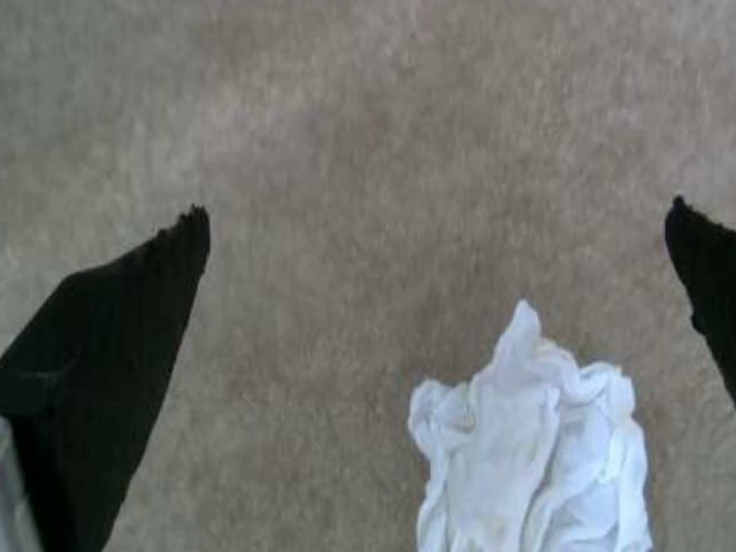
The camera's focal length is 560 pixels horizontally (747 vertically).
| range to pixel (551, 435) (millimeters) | 207 |
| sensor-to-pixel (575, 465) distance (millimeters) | 205 |
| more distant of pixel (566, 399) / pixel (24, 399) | pixel (566, 399) |
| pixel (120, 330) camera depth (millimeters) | 91 |
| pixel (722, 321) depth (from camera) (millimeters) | 101 |
